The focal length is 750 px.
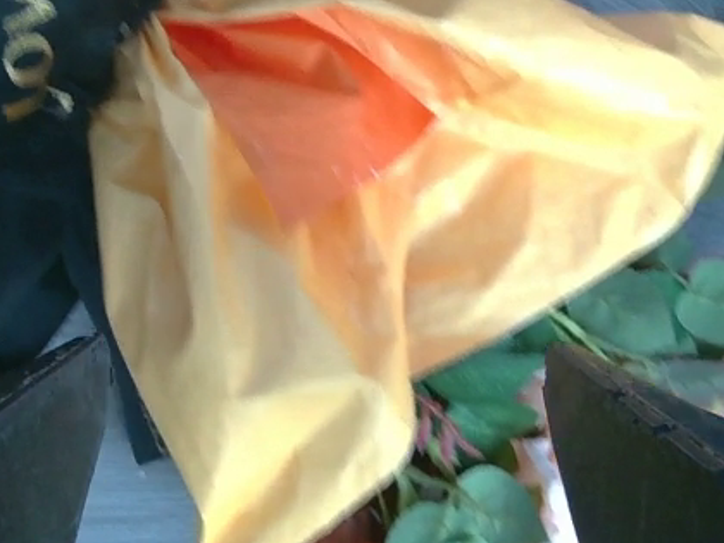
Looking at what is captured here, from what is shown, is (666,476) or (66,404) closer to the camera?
(666,476)

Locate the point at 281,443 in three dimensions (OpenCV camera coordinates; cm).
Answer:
(-1.9, 4.0, 17.4)

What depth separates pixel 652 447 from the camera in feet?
0.326

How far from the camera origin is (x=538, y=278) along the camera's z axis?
21.6cm

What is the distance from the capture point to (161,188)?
0.169m

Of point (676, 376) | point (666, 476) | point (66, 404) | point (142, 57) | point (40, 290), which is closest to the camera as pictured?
point (666, 476)

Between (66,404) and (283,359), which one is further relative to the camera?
(283,359)

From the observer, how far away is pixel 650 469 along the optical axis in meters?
0.101

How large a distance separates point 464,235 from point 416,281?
0.065ft

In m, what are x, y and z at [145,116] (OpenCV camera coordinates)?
(-0.049, -0.035, 0.167)

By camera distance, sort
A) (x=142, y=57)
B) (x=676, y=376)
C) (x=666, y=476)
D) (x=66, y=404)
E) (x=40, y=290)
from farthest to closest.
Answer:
(x=676, y=376) → (x=40, y=290) → (x=142, y=57) → (x=66, y=404) → (x=666, y=476)

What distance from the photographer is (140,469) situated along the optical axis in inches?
10.27

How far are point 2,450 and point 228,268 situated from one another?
0.070 m

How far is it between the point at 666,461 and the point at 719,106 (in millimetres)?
165

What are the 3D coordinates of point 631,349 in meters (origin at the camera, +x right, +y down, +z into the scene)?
(0.106, 0.031, 0.298)

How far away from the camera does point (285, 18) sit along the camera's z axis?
17.2cm

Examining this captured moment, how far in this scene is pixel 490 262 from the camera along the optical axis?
213 mm

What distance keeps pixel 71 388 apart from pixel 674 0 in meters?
0.339

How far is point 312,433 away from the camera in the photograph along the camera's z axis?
0.578 feet

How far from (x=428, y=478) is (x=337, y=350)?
10.5 centimetres

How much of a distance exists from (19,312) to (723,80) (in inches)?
8.53

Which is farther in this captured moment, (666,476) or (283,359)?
(283,359)

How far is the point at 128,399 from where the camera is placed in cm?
24.5
